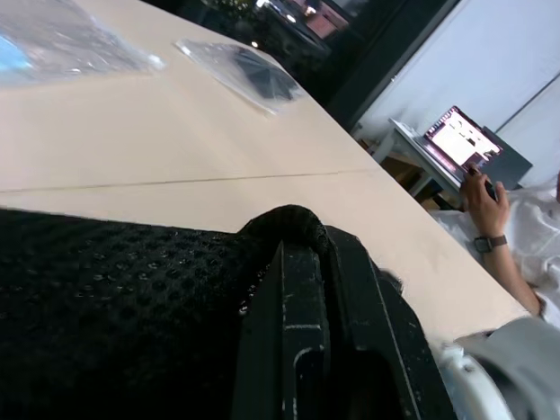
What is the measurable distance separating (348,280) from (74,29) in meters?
0.430

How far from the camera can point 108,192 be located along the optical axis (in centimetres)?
24.1

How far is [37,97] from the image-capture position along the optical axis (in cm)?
26.8

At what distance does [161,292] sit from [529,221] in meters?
1.102

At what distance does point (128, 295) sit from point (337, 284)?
0.047 metres

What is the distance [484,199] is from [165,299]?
0.945m

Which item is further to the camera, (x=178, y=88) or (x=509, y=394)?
(x=178, y=88)

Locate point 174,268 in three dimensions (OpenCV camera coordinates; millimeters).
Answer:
(-26, 15, 89)

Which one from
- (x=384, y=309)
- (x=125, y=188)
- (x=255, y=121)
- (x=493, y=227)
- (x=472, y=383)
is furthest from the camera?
(x=493, y=227)

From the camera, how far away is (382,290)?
6.9cm

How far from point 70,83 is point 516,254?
1.016 meters

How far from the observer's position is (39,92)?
27.4 cm

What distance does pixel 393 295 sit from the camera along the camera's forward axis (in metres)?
0.069

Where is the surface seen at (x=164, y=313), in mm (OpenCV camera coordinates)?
(-25, 23, 79)

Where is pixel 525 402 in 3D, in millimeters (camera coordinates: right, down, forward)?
(85, 67, 122)

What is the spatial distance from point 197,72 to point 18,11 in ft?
0.693

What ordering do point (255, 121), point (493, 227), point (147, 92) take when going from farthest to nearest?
1. point (493, 227)
2. point (255, 121)
3. point (147, 92)

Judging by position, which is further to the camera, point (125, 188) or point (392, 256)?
point (392, 256)

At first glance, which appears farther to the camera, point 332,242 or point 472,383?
point 472,383

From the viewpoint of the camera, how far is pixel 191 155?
1.107 ft

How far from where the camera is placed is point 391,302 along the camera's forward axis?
67 millimetres

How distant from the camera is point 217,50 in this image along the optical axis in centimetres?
60.9

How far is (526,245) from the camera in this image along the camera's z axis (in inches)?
35.75
